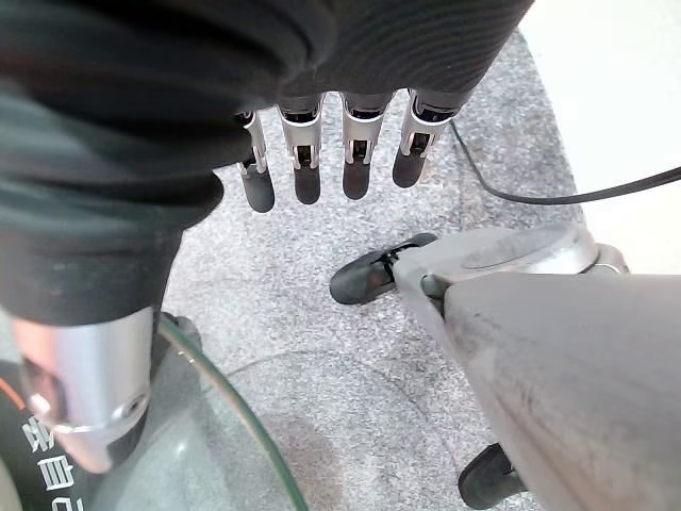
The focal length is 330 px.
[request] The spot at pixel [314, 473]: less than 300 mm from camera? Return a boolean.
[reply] false
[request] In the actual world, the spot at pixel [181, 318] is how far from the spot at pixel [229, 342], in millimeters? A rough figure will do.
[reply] The segment joining the spot at pixel [181, 318] and the spot at pixel [229, 342] has a length of 101 mm.
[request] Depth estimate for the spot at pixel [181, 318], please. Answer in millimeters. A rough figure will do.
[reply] From the viewpoint of this photo, the spot at pixel [181, 318] is 623 mm away.
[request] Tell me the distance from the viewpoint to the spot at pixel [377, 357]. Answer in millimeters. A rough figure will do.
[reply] Along the camera's viewing axis, the spot at pixel [377, 357] is 583 mm out.
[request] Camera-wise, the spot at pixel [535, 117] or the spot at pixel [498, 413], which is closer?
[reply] Between the spot at pixel [535, 117] and the spot at pixel [498, 413], the one that comes first in depth is the spot at pixel [498, 413].
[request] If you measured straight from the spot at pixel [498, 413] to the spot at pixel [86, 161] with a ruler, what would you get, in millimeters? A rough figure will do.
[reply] A string stretched from the spot at pixel [498, 413] to the spot at pixel [86, 161] would measure 123 mm.
